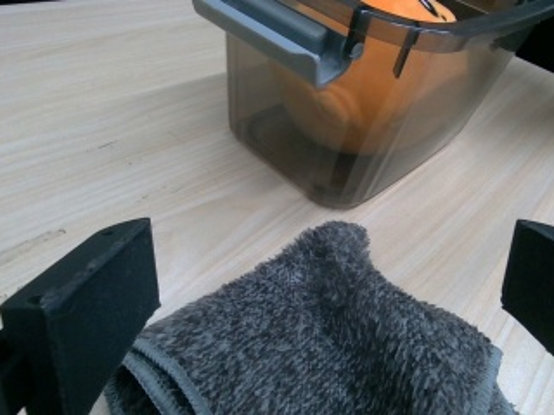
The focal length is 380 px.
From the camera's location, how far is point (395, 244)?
24.1cm

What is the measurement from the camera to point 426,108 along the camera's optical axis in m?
0.224

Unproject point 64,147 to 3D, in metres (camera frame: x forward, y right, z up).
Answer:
(0.259, -0.142, 0.040)

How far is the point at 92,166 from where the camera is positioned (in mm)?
250

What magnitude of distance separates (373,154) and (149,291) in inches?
6.60

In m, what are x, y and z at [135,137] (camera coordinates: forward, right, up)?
(0.277, -0.102, 0.051)

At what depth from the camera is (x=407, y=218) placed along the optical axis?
0.260 meters

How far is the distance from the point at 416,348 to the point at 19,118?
0.294 metres

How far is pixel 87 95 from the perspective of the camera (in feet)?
0.999

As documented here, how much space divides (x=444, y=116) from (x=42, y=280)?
268 mm

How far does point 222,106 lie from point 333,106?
0.143 metres

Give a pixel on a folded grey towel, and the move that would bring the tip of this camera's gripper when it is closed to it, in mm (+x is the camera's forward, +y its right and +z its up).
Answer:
(319, 344), offset (43, 2, -50)

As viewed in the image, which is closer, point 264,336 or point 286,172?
point 264,336

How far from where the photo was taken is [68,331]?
0.063 meters

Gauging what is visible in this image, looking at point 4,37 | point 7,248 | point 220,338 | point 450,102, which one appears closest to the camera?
point 220,338

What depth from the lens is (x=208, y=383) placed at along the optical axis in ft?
0.450

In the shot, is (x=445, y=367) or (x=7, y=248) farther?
(x=7, y=248)

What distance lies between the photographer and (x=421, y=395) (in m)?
0.121
